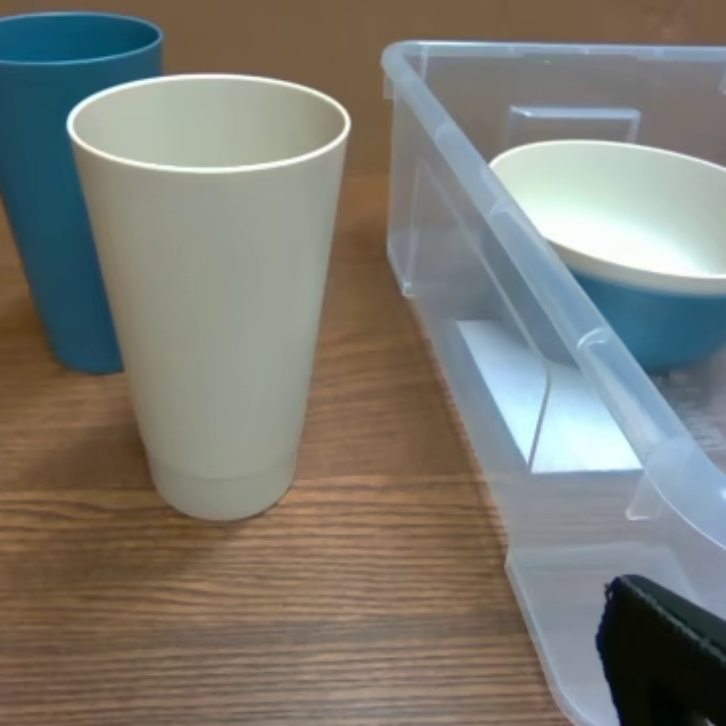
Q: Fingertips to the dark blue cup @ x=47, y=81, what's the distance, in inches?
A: around 9.3 inches
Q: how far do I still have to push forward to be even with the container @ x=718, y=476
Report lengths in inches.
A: around 1.9 inches
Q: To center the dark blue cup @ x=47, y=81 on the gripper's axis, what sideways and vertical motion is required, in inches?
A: left 3.7 inches, up 2.3 inches
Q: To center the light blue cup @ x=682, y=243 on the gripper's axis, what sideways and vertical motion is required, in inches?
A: right 9.7 inches, down 1.5 inches
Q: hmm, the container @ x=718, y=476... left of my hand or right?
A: right
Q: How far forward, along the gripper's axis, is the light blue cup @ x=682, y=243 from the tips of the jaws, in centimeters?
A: around 32.8 centimeters
